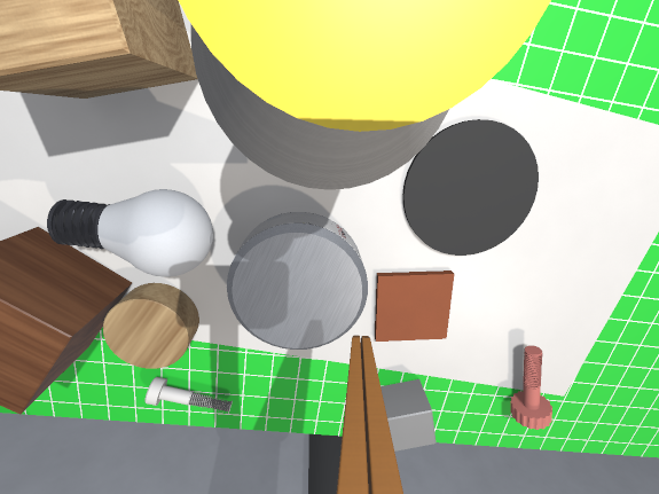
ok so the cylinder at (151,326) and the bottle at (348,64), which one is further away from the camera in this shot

The cylinder.

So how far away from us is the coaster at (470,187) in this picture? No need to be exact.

Approximately 218 millimetres.

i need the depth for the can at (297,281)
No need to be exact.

Approximately 202 millimetres.

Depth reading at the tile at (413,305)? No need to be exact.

Approximately 244 millimetres.

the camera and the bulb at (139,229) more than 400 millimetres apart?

No.

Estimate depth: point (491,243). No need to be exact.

Approximately 232 millimetres.

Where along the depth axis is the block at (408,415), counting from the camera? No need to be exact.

Approximately 244 millimetres.

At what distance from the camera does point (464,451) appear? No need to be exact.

Approximately 728 millimetres.

